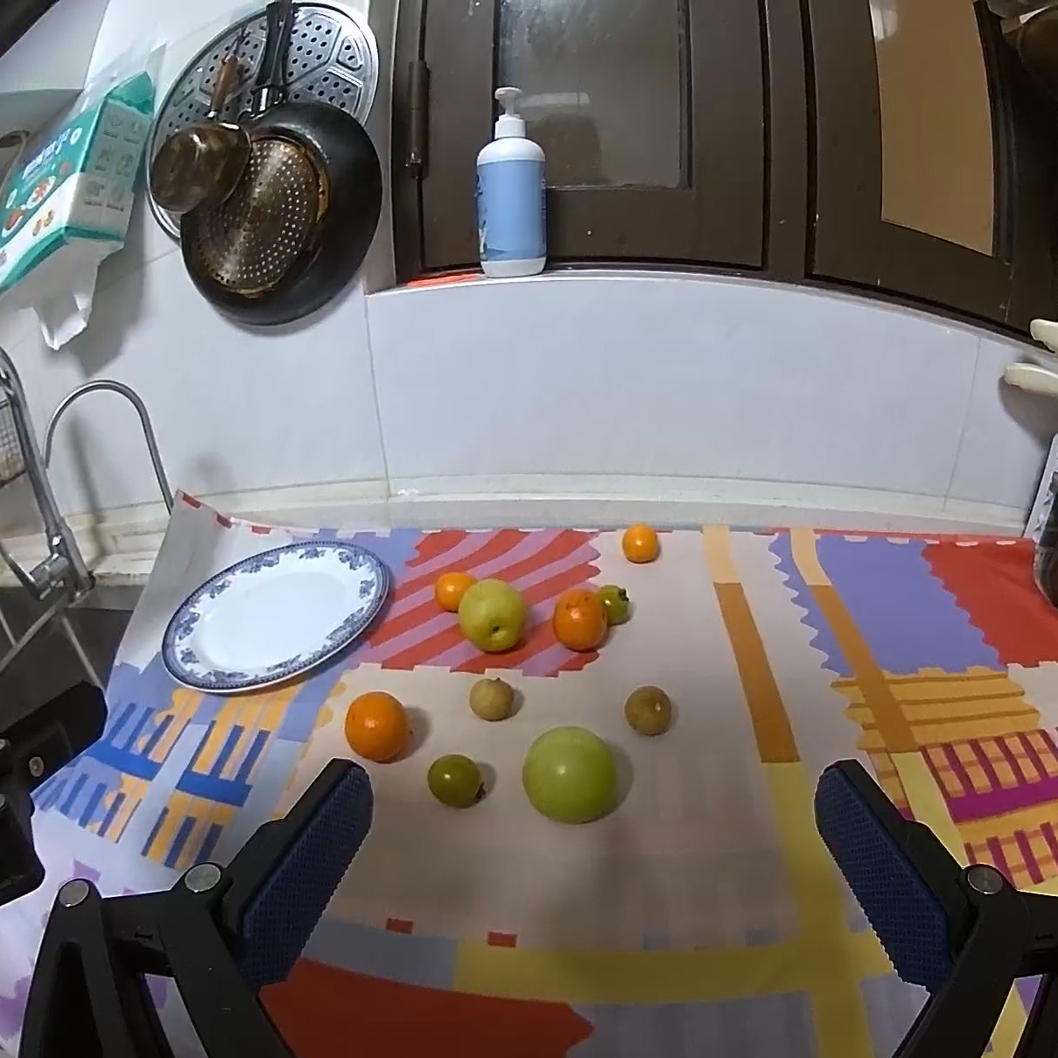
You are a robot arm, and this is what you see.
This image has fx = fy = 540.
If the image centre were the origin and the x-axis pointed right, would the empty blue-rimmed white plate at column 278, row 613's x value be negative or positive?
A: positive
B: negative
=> B
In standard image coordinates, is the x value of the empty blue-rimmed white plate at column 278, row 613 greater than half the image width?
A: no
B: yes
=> A
